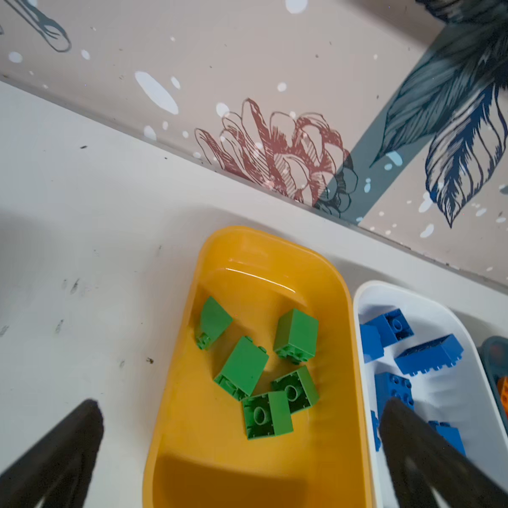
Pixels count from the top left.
I'm trying to aim at the yellow tub at 307,468 — tell me the sideways and up/down shift.
Answer: 6.3 cm right / 19.4 cm down
left or right to line up w/ the blue lego at 434,355?
Answer: right
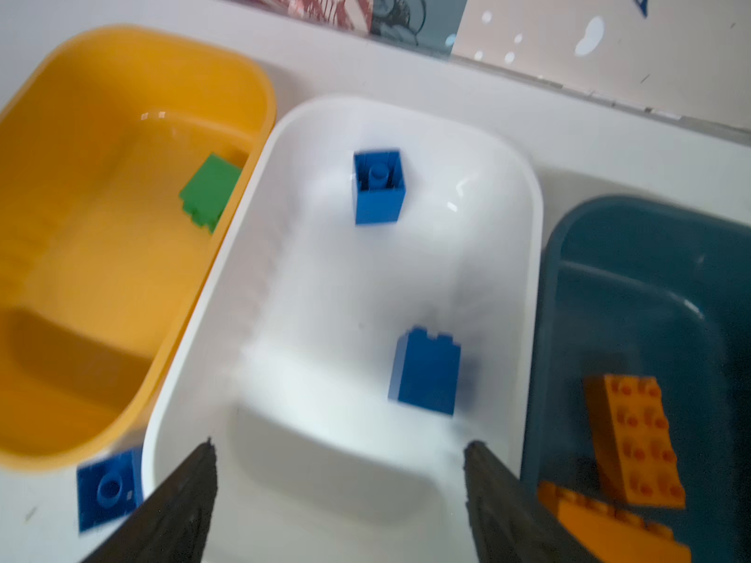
I'm trying to aim at the white tub at 341,482 — tell me the sideways and up/down shift.
Answer: 0.1 cm right / 10.2 cm down
left or right to line up w/ the orange lego at 629,423?
Answer: right
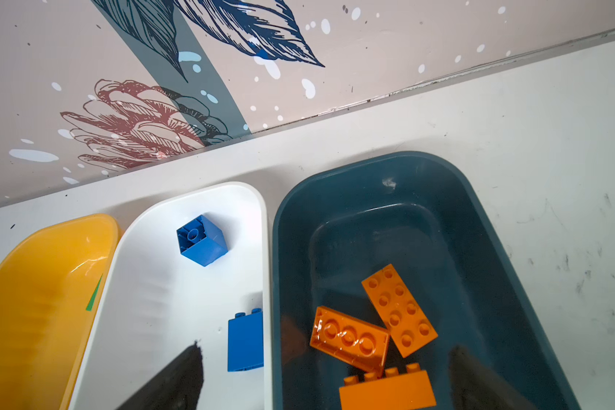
I'm trying to aim at the orange brick at 394,394 — tell me the sideways and up/down shift.
Answer: 4.8 cm right / 9.2 cm down
left or right to line up w/ the blue brick at 245,344?
Answer: left
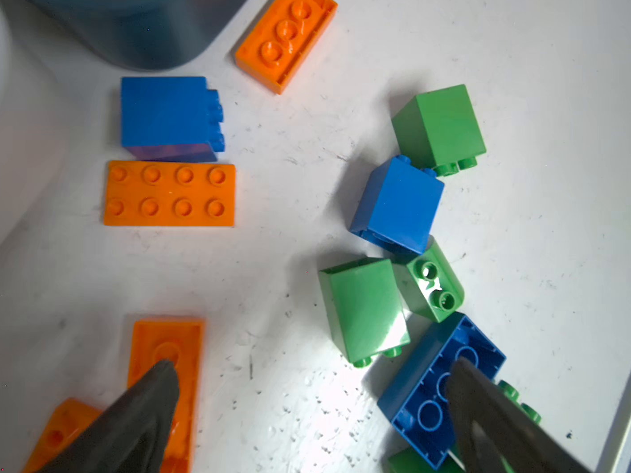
I'm trying to aim at the blue brick at 414,405 — tell me the sideways and up/down shift.
Answer: 5.4 cm right / 6.6 cm down
left or right to line up w/ the green brick at 432,290?
Answer: right
